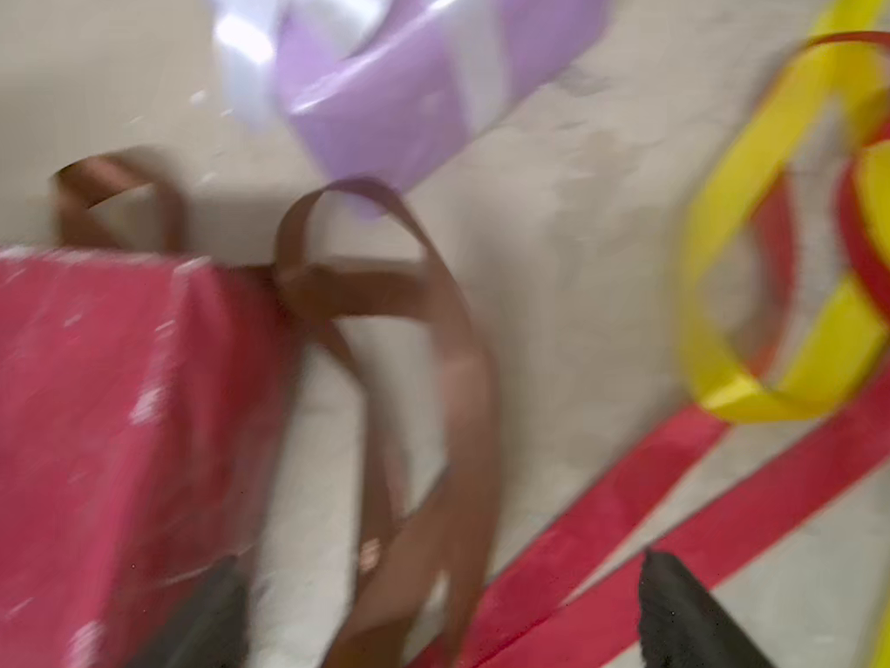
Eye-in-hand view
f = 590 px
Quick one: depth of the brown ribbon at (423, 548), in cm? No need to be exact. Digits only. 21
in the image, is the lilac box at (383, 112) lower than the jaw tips no
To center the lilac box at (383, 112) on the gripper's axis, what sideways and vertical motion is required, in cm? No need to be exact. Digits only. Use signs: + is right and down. (-2, -4)
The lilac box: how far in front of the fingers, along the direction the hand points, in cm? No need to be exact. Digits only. 15
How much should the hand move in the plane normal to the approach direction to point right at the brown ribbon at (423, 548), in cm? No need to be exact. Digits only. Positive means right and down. (-1, 10)
